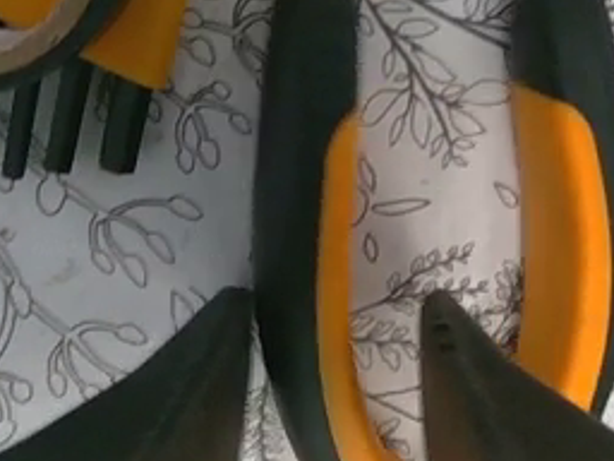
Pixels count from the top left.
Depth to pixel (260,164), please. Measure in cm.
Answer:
About 13.5 cm
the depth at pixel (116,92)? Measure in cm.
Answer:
About 12.9 cm
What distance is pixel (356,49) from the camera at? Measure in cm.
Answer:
About 13.4 cm
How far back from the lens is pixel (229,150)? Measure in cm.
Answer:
About 14.0 cm
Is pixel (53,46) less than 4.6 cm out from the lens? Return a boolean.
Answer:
False
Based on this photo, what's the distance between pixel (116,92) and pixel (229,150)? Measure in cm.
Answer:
About 2.0 cm
